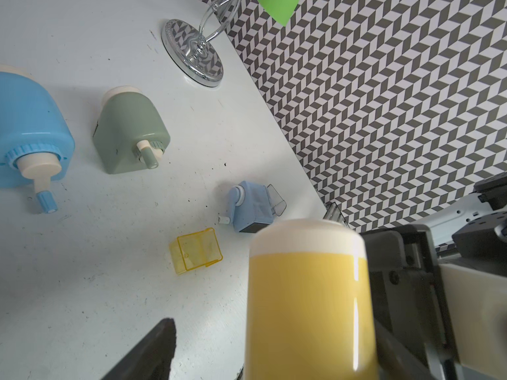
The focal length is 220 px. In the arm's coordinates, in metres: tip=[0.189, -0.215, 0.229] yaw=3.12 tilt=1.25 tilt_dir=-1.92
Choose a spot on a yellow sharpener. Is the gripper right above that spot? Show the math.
Yellow sharpener: pixel (194, 249)
Spot straight below the gripper: (106, 351)
Error right in the picture: about 0.075 m
Error up in the picture: about 0.124 m
Picture right, in the arm's axes = (cos(yaw), sin(yaw)) = (cos(3.12), sin(3.12)) = (-1.000, 0.022)
Picture up, in the arm's axes = (-sin(yaw), cos(yaw)) = (-0.022, -1.000)
Move = error right * picture right + error up * picture up = 0.075 * (-1.000, 0.022) + 0.124 * (-0.022, -1.000) = (-0.078, -0.122) m
New position = tip + move = (0.189, -0.215) + (-0.078, -0.122) = (0.111, -0.337) m
Distance to move = sqrt((-0.078)^2 + (-0.122)^2) = 0.145 m
Lined up (within 0.02 m)? 0.145 >= 0.02, so no
